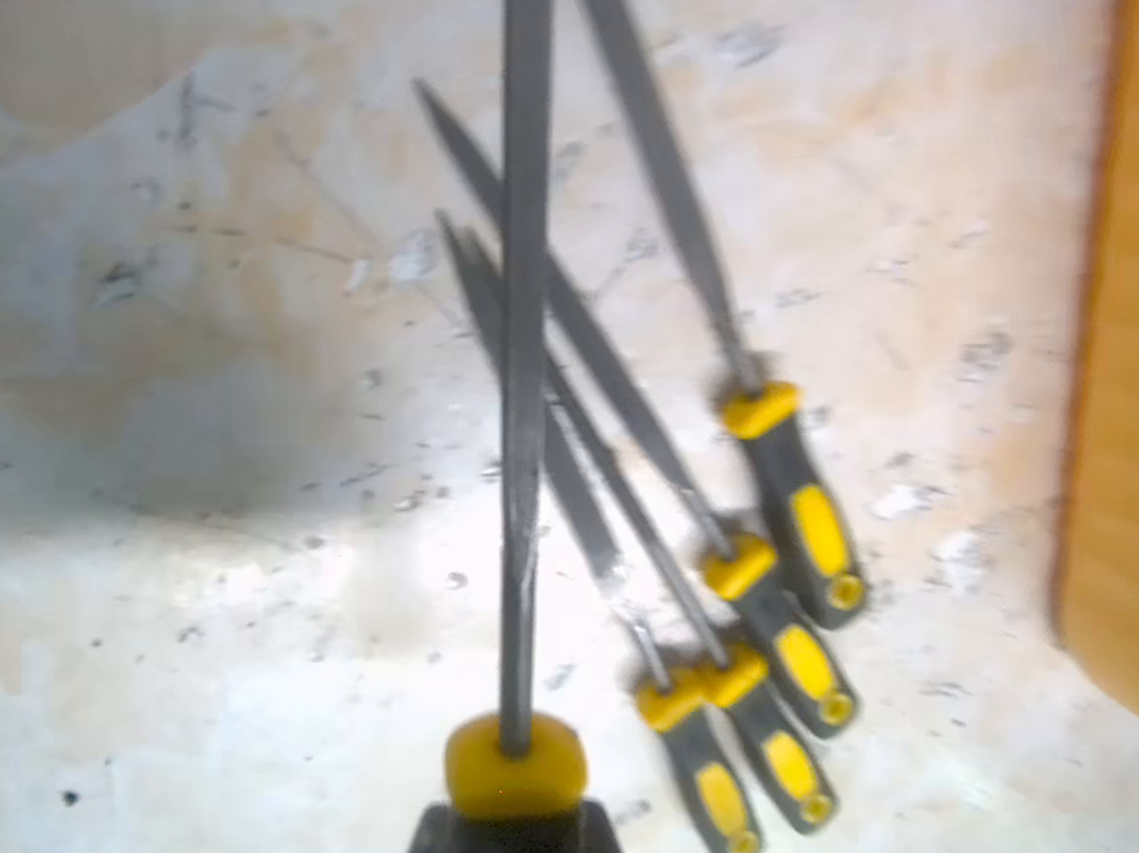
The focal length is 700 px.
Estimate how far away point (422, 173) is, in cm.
13.1
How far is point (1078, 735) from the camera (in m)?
0.243
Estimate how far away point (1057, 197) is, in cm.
17.6
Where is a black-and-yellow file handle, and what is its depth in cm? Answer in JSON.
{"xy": [811, 533], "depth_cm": 16.3}
